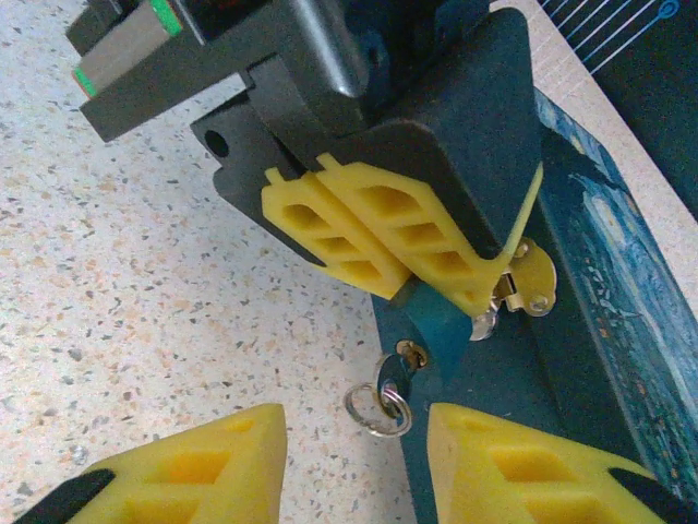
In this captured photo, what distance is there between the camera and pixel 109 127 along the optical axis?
9.1 centimetres

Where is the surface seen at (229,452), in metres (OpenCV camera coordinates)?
(-0.020, 0.031, 0.071)

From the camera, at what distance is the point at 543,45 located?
46.7 cm

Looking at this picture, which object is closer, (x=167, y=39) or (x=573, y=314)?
(x=167, y=39)

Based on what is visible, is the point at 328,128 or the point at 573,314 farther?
the point at 573,314

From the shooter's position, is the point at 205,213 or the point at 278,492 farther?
the point at 205,213

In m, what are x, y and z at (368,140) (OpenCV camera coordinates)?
(0.003, -0.019, 0.065)

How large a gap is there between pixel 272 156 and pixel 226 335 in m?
0.097

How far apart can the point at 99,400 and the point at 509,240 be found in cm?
12.8

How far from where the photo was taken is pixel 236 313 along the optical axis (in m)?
0.165

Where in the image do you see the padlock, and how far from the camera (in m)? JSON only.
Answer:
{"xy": [436, 324], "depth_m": 0.103}

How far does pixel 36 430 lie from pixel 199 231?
3.34 inches

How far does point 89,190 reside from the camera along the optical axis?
0.519ft

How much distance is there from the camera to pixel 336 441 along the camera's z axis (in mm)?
162

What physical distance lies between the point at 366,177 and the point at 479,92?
24 mm

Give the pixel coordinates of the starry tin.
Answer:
[622, 284]

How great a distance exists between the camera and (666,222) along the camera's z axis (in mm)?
417

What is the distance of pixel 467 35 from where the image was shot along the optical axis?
8.5 centimetres

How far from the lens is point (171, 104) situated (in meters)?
0.077
